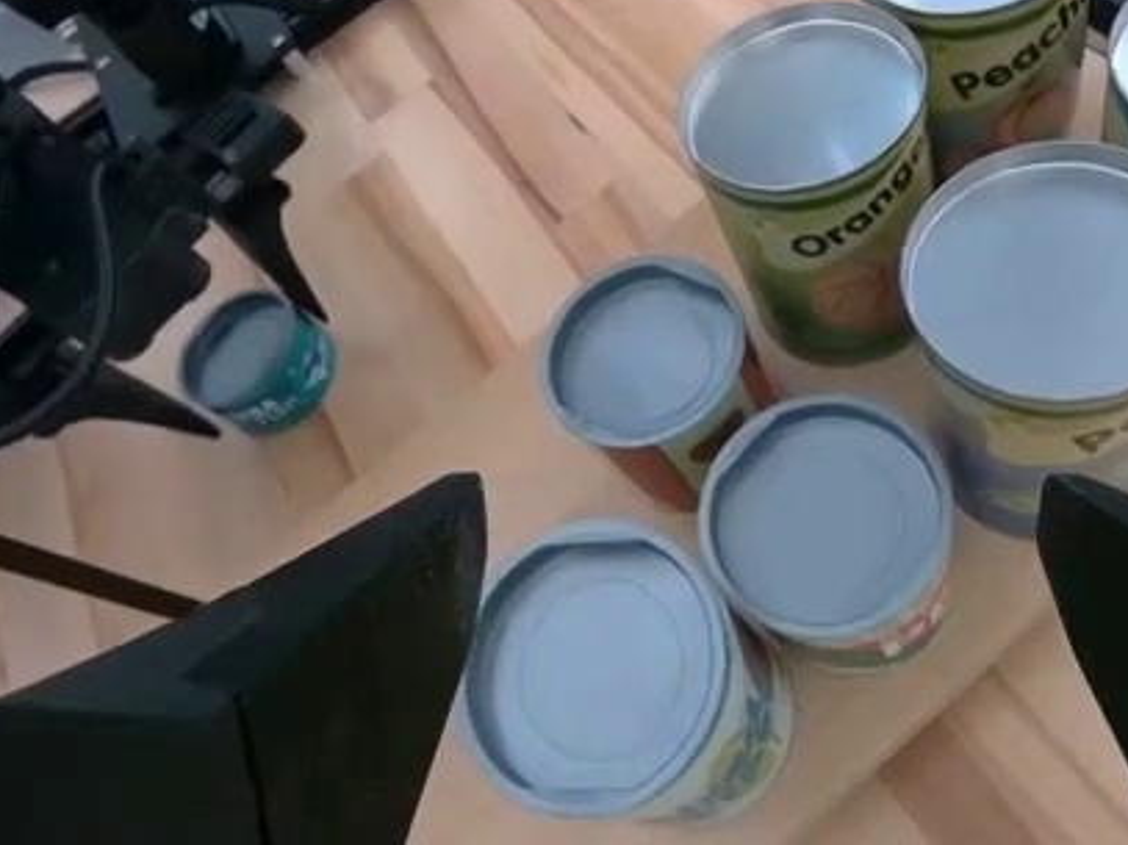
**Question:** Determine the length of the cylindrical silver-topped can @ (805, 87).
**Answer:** It comes to about 0.115 meters.

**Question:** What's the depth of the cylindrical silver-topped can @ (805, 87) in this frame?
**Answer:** It's about 0.249 meters away.

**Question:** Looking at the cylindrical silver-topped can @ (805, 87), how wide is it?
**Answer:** 0.065 meters

